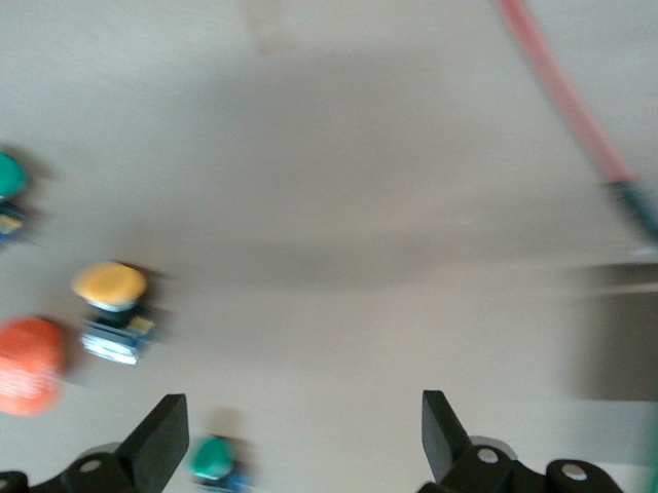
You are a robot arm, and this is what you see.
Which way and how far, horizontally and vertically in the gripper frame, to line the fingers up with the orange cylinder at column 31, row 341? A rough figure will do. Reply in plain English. Aligning the claw with the orange cylinder at column 31, row 341 in the gripper's own frame takes 25 cm left and 3 cm down.
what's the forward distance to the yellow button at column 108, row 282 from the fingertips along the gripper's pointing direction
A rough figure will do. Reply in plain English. The remaining forward travel before the fingers are even with the yellow button at column 108, row 282 is 13 cm.
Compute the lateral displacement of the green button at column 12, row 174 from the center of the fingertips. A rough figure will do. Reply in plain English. Laterally, the green button at column 12, row 174 lies away from the gripper tips by 20 cm left.
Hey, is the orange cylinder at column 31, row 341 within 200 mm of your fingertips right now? no
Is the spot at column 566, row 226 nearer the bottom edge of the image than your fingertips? No.
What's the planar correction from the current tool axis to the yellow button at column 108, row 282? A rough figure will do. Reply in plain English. To center the yellow button at column 108, row 282 on the tool axis, the gripper moves 15 cm left and 3 cm up.
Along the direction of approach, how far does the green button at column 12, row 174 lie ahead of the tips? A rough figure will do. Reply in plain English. Measured along the approach axis, the fingertips are short of the green button at column 12, row 174 by 11 cm.
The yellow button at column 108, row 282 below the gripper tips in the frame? No.
